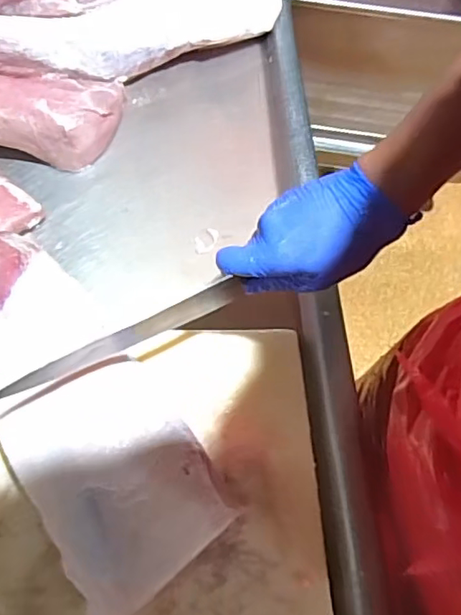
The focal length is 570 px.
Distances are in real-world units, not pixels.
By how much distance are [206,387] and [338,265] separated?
0.186 metres

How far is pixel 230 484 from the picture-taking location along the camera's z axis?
0.507 metres

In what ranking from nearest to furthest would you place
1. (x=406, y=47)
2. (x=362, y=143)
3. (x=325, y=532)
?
(x=325, y=532), (x=406, y=47), (x=362, y=143)

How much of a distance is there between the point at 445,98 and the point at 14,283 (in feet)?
1.209

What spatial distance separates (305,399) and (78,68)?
1.518 feet

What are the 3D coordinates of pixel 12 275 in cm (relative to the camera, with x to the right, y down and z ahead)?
(-19.1, -2.8, 49.2)

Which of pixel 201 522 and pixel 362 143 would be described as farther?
pixel 362 143

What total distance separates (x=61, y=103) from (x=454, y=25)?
780 millimetres

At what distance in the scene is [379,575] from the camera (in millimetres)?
501

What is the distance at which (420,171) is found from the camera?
15.82 inches

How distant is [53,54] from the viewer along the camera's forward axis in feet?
2.090

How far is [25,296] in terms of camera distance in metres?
0.496

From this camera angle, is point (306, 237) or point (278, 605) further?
point (278, 605)

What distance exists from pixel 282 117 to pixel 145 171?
0.591 feet

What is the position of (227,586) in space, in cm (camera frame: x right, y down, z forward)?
(-0.4, 20.8, 48.0)

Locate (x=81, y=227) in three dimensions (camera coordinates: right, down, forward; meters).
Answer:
(-0.166, -0.089, 0.624)

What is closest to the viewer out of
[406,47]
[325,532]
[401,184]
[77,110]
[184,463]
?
[401,184]

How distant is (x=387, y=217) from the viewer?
0.414m

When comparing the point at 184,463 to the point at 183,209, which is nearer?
the point at 184,463

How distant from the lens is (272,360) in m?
0.547

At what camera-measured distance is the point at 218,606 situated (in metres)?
0.474

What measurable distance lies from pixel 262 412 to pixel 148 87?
17.72 inches

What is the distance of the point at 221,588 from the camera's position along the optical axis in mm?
479
